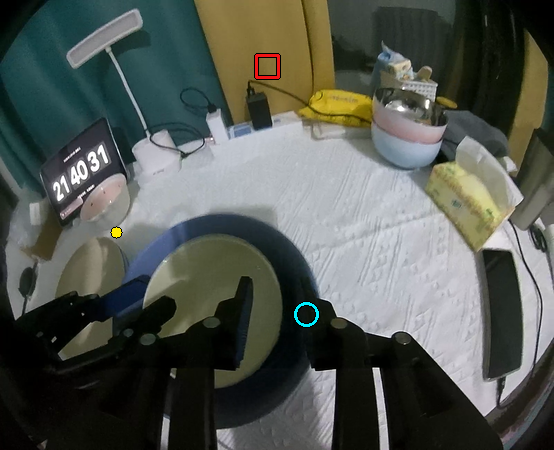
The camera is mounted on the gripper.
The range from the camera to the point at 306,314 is 8.4 cm.
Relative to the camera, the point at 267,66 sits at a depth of 31.8 cm.
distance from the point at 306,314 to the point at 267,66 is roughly 41.1 cm
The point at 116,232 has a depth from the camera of 31.2 cm.
